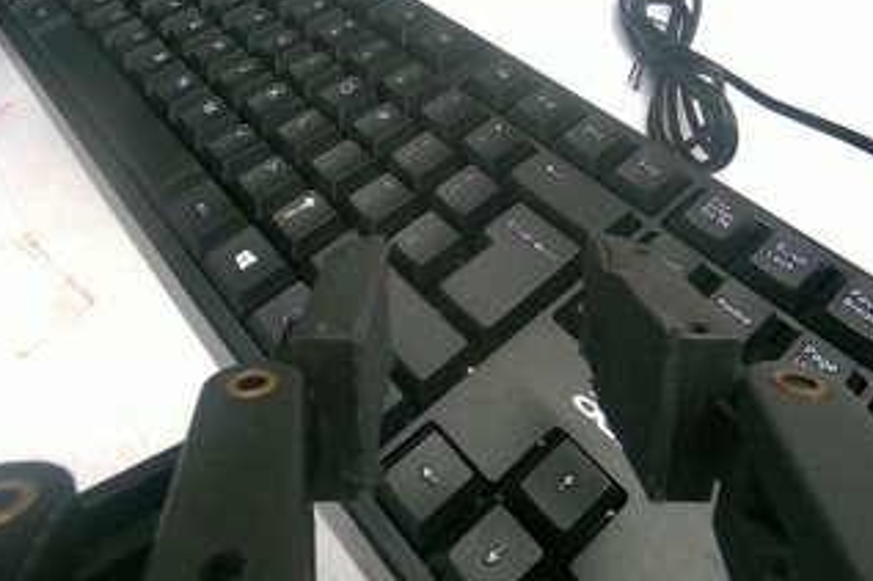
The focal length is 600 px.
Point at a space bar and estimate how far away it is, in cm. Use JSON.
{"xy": [158, 161], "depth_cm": 17.9}
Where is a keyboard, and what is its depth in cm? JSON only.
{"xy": [298, 119], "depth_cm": 18.3}
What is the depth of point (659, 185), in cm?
15.9
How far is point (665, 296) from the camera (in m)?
0.079
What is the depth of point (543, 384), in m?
0.133
